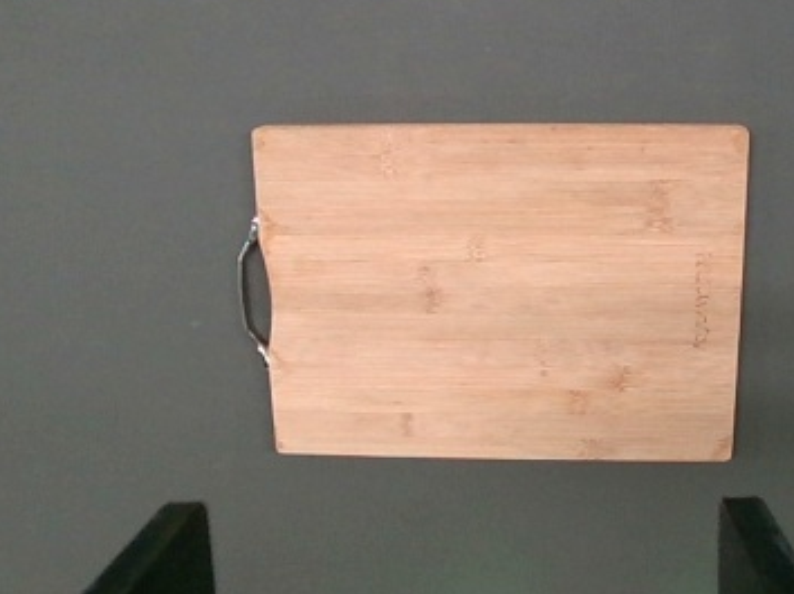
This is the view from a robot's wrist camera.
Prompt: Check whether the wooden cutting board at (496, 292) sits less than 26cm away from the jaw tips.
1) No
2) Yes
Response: 1

